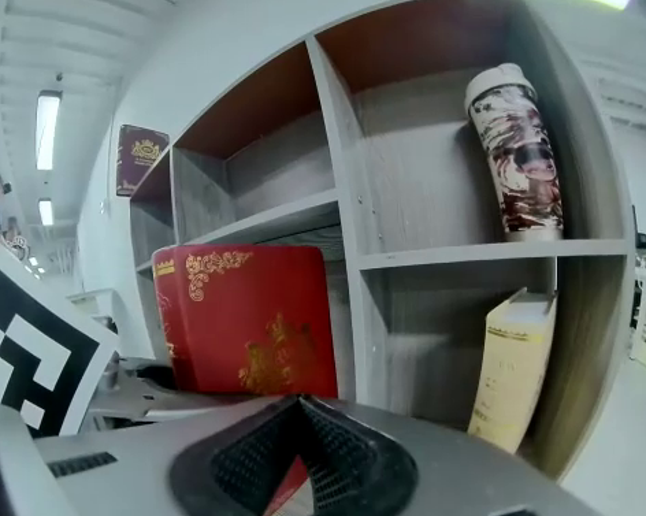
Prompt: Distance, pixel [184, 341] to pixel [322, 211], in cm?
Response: About 17cm.

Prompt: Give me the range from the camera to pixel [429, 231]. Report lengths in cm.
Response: I'd say 27cm.

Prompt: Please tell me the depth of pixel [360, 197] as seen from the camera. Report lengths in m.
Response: Estimated at 0.21m.

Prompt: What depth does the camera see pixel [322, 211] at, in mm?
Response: Its depth is about 220mm.

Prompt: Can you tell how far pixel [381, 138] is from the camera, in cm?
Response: 29cm from the camera.

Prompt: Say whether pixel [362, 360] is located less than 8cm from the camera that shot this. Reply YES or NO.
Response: NO

